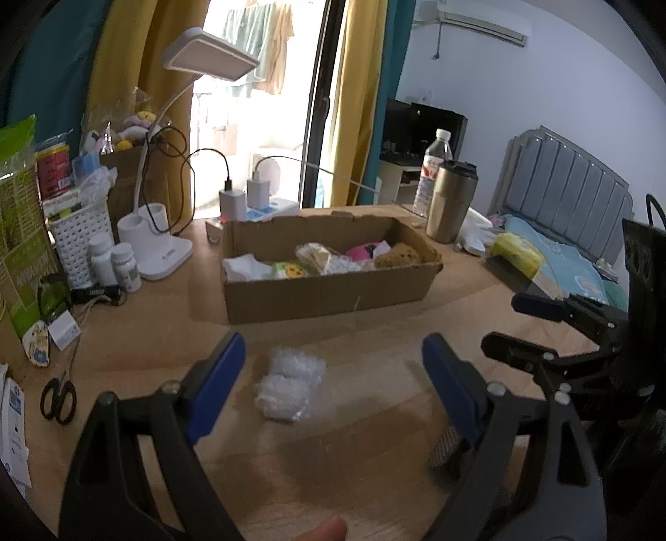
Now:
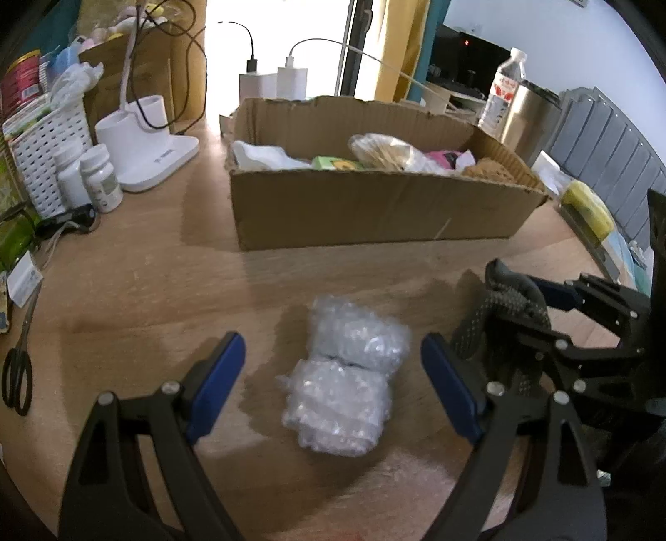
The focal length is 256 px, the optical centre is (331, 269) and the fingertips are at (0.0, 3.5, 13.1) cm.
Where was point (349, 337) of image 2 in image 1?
[288, 364]
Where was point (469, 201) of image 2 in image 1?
[369, 284]
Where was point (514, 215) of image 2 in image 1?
[415, 284]
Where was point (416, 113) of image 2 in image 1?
[345, 219]
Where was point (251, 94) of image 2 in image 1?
[229, 214]
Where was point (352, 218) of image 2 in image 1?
[294, 303]
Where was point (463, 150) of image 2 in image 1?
[380, 241]
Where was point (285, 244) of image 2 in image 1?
[256, 320]
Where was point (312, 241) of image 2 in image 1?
[273, 318]
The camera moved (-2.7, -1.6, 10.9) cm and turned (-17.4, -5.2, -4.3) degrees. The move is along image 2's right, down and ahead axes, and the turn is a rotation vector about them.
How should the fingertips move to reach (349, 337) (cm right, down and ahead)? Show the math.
Match in image 1: (288, 364)
Lens distortion: too large to triangulate
Depth by eye ≈ 10.4 cm
Right of the camera = (x - centre x) × depth / focal length = (349 - 331) × 10.4 / 256 = 0.7 cm
Down from the camera = (y - centre y) × depth / focal length = (337 - 269) × 10.4 / 256 = 2.8 cm
Offset = (right, down, depth) - fingertips = (0.7, 2.8, 10.4) - (0.0, 3.5, 13.1) = (0.7, -0.7, -2.7) cm
Would the fingertips close on that exact spot? maybe
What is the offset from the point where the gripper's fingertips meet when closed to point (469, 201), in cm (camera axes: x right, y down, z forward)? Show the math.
Match in image 1: (369, 284)
Lens distortion: too large to triangulate
Depth by eye ≈ 15.2 cm
Right of the camera ≈ 9.4 cm
Down from the camera ≈ -4.7 cm
Offset = (right, down, depth) - fingertips = (9.4, -4.7, 15.2) - (0.0, 3.5, 13.1) = (9.4, -8.2, 2.1) cm
Would the fingertips close on that exact spot? no
